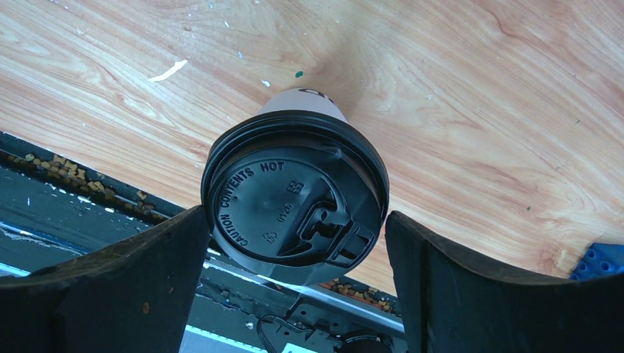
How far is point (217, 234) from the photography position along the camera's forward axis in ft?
0.476

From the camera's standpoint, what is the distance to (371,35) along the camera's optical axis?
0.216m

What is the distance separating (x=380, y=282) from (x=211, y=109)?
237 millimetres

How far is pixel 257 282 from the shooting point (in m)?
0.333

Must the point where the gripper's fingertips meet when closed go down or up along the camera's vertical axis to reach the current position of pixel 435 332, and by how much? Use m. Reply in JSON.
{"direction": "down", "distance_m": 0.026}

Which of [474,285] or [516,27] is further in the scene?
[516,27]

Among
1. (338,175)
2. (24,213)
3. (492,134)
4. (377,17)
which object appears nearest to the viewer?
(338,175)

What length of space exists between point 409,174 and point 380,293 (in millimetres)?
166

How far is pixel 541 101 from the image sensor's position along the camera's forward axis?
0.236 m

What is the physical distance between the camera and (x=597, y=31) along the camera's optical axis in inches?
8.39

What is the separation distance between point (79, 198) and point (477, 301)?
32.7 cm

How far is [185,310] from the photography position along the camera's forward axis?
0.394 feet

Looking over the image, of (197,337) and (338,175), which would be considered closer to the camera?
(338,175)

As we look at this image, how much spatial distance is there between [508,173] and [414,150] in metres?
0.086

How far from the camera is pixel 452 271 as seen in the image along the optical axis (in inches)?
3.06

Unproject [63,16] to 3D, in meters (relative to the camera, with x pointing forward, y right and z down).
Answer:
(0.212, -0.167, -0.107)

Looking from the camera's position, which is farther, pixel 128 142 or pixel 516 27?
pixel 128 142

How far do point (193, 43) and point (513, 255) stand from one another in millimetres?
342

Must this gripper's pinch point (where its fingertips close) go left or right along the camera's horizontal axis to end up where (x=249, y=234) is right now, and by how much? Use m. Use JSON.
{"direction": "left", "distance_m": 0.021}

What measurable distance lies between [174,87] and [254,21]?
7.7 centimetres

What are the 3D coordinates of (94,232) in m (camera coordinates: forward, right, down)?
(0.301, -0.206, 0.055)

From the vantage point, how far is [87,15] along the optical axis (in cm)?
21.2

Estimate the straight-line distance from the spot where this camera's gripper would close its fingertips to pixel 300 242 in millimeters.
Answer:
15

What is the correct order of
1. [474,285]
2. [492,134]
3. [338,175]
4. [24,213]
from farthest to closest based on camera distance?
[24,213]
[492,134]
[338,175]
[474,285]

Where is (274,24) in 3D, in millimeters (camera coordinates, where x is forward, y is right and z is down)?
(214, -23, -102)

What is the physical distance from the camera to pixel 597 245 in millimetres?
299

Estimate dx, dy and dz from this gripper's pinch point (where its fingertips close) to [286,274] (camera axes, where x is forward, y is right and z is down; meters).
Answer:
(0.002, -0.005, 0.030)
